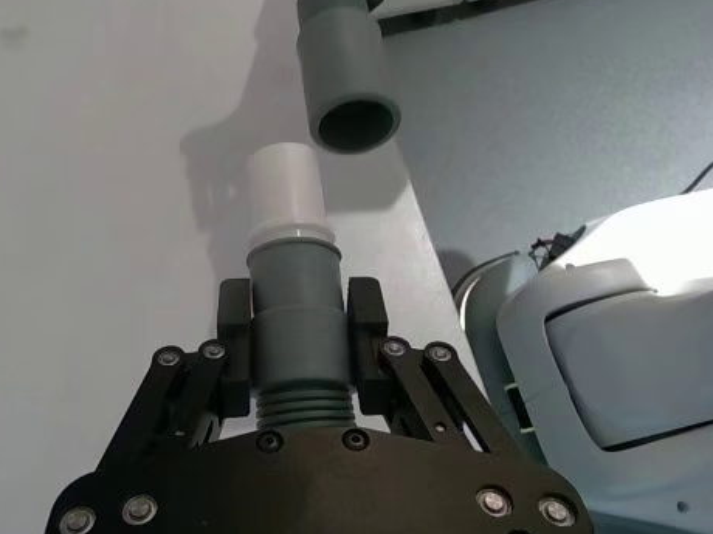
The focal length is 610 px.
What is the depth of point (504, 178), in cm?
113.7
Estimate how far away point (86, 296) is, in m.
0.277
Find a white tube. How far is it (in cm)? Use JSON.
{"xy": [284, 175], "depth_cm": 18.5}
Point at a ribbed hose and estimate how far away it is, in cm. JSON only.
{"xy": [321, 406], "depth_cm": 15.4}
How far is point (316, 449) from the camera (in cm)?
12.0
